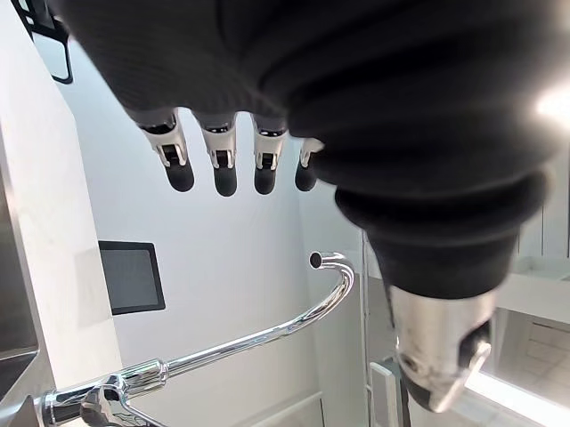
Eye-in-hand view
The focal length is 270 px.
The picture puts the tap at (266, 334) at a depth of 378mm.
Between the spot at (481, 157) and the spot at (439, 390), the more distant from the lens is the spot at (439, 390).
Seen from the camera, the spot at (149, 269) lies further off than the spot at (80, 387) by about 1030mm.
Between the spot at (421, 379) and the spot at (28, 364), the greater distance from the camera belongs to the spot at (28, 364).
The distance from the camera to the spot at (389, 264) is 70mm.
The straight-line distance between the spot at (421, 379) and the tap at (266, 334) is 321mm.
